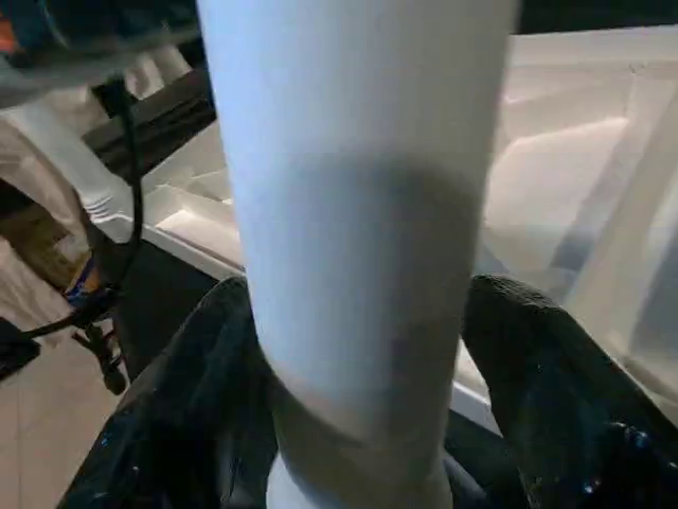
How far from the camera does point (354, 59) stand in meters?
0.051

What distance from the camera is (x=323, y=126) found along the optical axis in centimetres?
5.5

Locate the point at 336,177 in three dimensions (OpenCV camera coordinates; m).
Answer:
(-0.001, -0.011, 0.057)

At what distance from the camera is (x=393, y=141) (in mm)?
54

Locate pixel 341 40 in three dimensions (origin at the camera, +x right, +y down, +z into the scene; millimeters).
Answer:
(0, -26, 49)

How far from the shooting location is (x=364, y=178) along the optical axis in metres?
0.057

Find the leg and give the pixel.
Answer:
(360, 244)

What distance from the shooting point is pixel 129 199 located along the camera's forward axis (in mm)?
477

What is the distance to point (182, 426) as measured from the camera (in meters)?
0.061

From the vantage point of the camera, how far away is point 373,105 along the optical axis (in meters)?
0.053

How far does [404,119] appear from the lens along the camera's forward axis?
0.175ft
